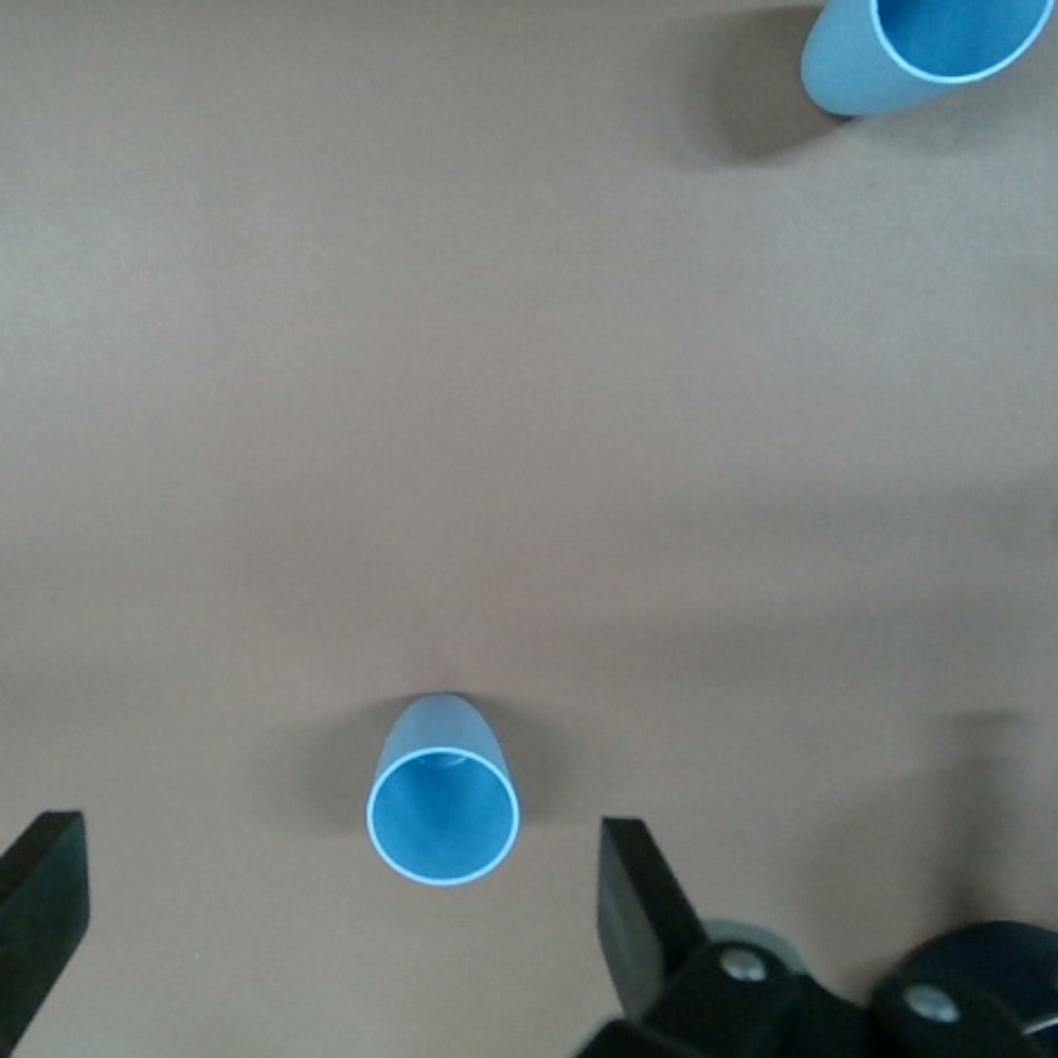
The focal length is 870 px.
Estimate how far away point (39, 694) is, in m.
0.55
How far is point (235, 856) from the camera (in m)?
0.57
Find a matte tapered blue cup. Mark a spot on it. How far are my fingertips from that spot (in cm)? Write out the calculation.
Where the fingertips would meet: pixel (351, 838), depth ≈ 16.4 cm
Matte tapered blue cup: pixel (861, 55), depth ≈ 39.5 cm
Ahead = object depth - fingertip depth = 39.5 - 16.4 = 23.1 cm
Right of the fingertips ≈ 21.8 cm
Down from the fingertips ≈ -27.3 cm
Total distance = √(ahead² + right² + down²) = √(23.1² + 21.8² + (-27.3)²) = 41.9 cm
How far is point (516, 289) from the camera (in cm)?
49.3
